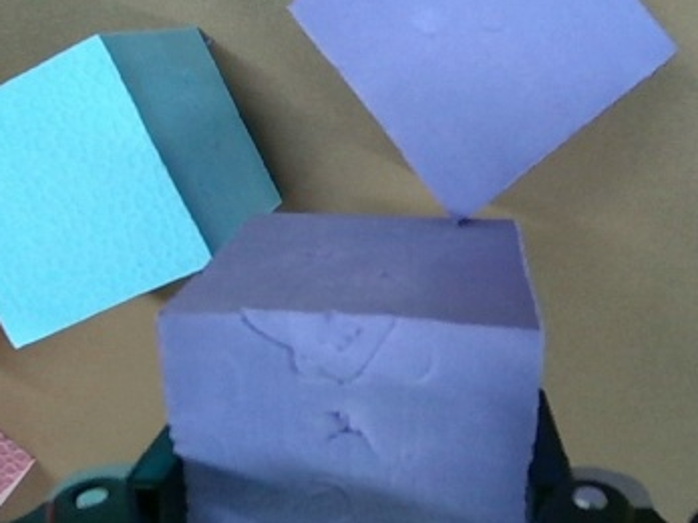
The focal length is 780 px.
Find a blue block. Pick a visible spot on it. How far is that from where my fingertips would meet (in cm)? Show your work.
Where the fingertips would meet: pixel (365, 452), depth: about 16.4 cm
Blue block: pixel (89, 184), depth: about 18.4 cm
Ahead = object depth - fingertip depth = 18.4 - 16.4 = 2.0 cm
Right of the fingertips: about -6.7 cm
Down from the fingertips: about -5.6 cm
Distance = sqrt(ahead^2 + right^2 + down^2) = sqrt(2.0^2 + (-6.7)^2 + (-5.6)^2) = 9.0 cm
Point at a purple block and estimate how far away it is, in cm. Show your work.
Position in the image: (353, 359)
Edge pixels: (169, 423), (536, 423)
Apparent span = 536 - 169 = 367 px
Real span: about 5.8 cm
Depth = focal length * real span / apparent span = 780 * 5.8 / 367 = 12.3 cm
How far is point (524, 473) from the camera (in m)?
0.123
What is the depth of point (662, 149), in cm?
23.1
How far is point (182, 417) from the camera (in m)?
0.124
